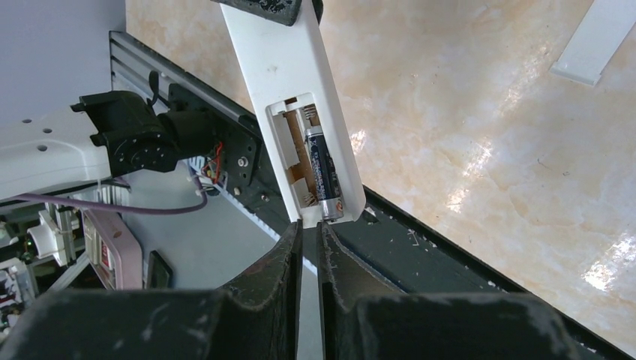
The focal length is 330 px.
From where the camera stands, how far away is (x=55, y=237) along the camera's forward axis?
1.09 m

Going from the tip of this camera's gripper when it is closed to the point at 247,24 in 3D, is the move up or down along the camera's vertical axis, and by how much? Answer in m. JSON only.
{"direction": "up", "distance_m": 0.087}

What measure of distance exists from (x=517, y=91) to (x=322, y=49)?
163 mm

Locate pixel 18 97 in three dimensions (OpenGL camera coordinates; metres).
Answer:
(-0.487, 0.138, -0.521)

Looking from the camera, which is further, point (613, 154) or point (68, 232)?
point (68, 232)

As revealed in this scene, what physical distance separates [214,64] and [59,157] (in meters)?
0.21

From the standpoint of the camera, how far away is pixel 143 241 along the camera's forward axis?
28.69 inches

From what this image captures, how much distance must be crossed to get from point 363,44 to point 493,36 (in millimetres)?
105

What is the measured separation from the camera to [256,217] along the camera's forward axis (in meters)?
0.44

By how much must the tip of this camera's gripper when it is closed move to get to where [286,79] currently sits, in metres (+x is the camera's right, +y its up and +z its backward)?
(-0.009, 0.064, 0.011)

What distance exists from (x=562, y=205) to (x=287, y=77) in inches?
8.39

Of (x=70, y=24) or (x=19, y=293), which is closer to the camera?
(x=70, y=24)

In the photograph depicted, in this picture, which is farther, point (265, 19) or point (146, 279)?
point (146, 279)

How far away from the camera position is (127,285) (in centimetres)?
76.2

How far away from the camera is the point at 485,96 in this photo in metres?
0.24

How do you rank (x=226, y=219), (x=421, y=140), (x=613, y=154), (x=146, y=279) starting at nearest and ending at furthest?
(x=613, y=154)
(x=421, y=140)
(x=226, y=219)
(x=146, y=279)

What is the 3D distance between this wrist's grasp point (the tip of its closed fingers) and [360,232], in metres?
0.20

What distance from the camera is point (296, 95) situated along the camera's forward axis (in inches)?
5.48

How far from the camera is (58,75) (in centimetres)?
54.7

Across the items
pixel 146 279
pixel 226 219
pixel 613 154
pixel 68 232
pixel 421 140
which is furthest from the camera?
pixel 68 232

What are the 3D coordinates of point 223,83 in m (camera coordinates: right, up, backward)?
(-0.123, 0.128, -0.419)

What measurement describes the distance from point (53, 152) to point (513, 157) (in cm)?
38.7

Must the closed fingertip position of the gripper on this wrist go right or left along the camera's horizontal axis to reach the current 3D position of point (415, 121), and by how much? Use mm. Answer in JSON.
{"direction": "right", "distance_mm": 87}

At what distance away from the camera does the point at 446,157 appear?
26.7cm

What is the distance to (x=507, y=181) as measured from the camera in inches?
9.59

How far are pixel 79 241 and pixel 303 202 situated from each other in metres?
1.34

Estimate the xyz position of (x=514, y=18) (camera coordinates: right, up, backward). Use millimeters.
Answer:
(131, 109, -214)
